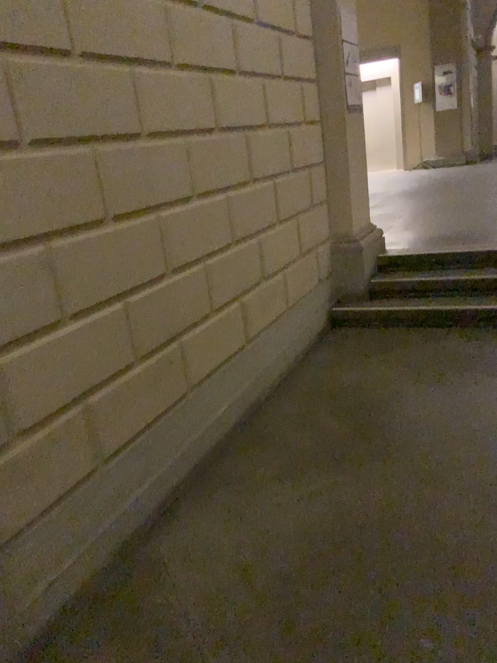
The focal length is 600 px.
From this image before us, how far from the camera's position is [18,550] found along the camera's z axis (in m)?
1.80

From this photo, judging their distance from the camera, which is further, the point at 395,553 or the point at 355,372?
the point at 355,372

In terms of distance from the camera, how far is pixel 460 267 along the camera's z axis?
15.3 feet

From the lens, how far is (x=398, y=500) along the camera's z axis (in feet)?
7.66

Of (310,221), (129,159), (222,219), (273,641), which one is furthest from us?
(310,221)

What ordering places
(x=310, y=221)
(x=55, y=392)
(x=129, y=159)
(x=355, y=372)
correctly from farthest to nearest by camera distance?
(x=310, y=221), (x=355, y=372), (x=129, y=159), (x=55, y=392)

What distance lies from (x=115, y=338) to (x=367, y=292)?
2879mm

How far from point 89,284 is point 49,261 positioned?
0.21 metres

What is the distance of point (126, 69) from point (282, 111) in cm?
169

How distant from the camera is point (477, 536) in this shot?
6.78ft

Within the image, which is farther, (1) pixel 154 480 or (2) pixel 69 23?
(1) pixel 154 480

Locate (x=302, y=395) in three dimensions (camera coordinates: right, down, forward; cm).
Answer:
(31, 36, 343)

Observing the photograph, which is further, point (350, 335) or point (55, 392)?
point (350, 335)

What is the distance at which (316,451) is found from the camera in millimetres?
2784

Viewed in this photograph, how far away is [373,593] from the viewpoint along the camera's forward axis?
73.9 inches

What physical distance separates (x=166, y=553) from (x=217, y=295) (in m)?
1.29

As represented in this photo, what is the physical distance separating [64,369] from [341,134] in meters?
3.36

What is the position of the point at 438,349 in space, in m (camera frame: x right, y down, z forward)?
(1.20, 0.11, 3.80)

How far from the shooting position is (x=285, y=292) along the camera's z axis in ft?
12.6

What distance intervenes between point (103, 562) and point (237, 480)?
704mm

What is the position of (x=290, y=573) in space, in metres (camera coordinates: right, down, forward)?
(0.14, 0.81, 2.01)

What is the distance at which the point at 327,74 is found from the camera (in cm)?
453

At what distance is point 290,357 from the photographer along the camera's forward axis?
150 inches
